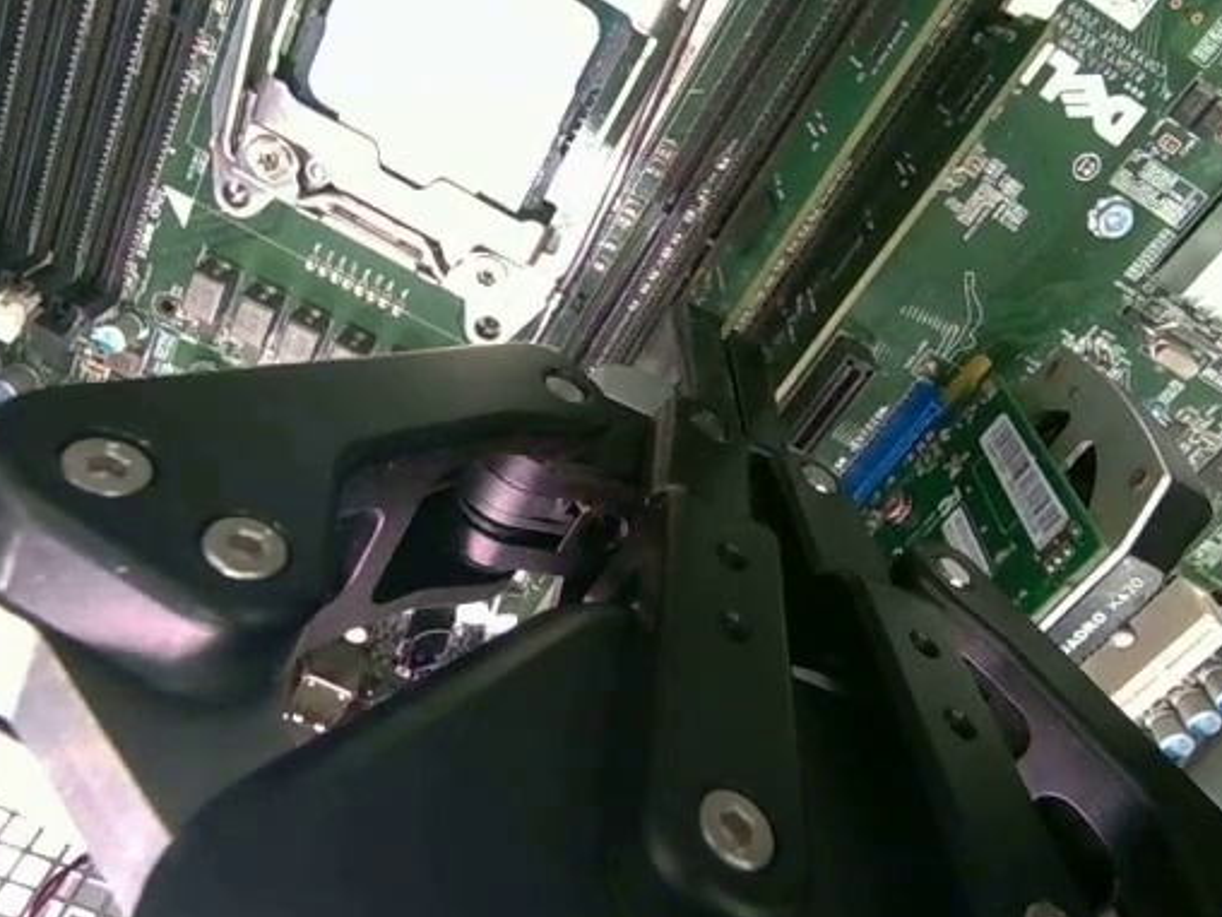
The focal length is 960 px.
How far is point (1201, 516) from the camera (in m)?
0.136
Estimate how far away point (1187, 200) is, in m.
0.179
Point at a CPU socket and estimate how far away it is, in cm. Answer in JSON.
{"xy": [475, 25], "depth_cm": 16.5}
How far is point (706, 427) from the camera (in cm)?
13.2
